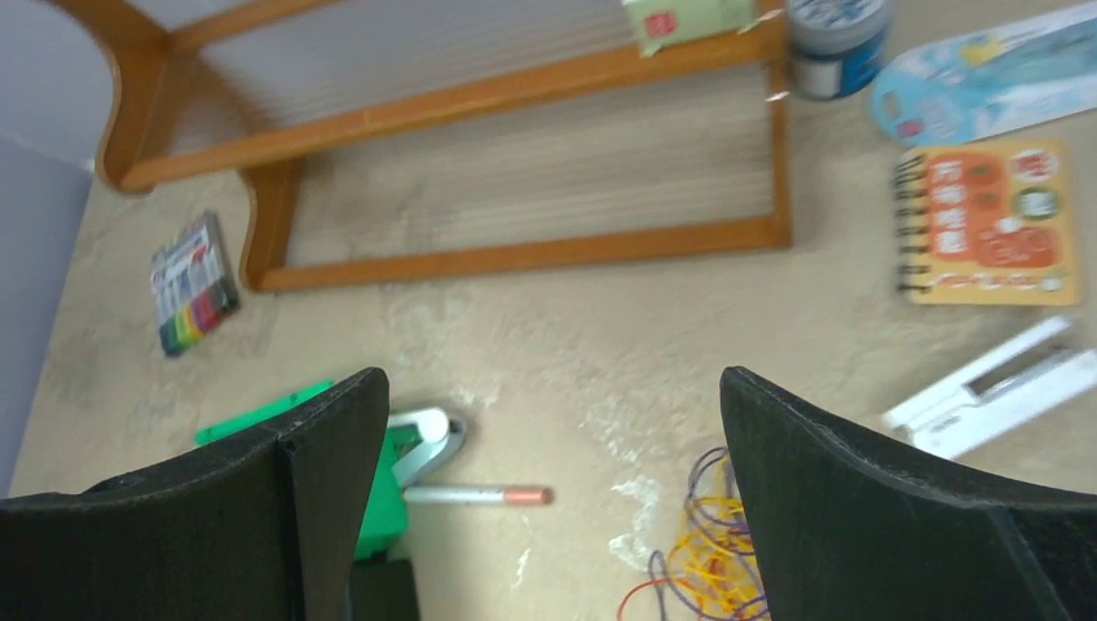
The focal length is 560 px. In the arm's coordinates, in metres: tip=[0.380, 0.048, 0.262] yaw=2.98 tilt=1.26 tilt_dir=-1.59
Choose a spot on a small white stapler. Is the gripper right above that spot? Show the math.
Small white stapler: at (1030, 374)
Going straight down, the gripper lands at: (708, 457)
Offset right in the image ≈ 0.173 m
Offset up in the image ≈ 0.033 m
Image right, in the arm's axes = (cos(yaw), sin(yaw)) = (cos(2.98), sin(2.98)) = (-0.987, 0.161)
Image up, in the arm's axes = (-sin(yaw), cos(yaw)) = (-0.161, -0.987)
Move = offset right × image right + offset up × image up = 0.173 × (-0.987, 0.161) + 0.033 × (-0.161, -0.987) = (-0.176, -0.005) m
Target = tip + move = (0.380, 0.048) + (-0.176, -0.005) = (0.204, 0.043) m
Length of the move = √((-0.176)² + (-0.005)²) = 0.176 m
Lined up (within 0.02 m)? 0.176 ≥ 0.02, so no
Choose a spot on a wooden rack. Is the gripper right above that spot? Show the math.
Wooden rack: at (264, 154)
Going straight down, the gripper lands at: (708, 457)
Offset right in the image ≈ -0.262 m
Offset up in the image ≈ 0.201 m
Image right, in the arm's axes = (cos(yaw), sin(yaw)) = (cos(2.98), sin(2.98)) = (-0.987, 0.161)
Image up, in the arm's axes = (-sin(yaw), cos(yaw)) = (-0.161, -0.987)
Move = offset right × image right + offset up × image up = -0.262 × (-0.987, 0.161) + 0.201 × (-0.161, -0.987) = (0.226, -0.241) m
Target = tip + move = (0.380, 0.048) + (0.226, -0.241) = (0.606, -0.193) m
Length of the move = √(0.226² + (-0.241)²) = 0.330 m
Lined up (within 0.02 m)? 0.330 ≥ 0.02, so no
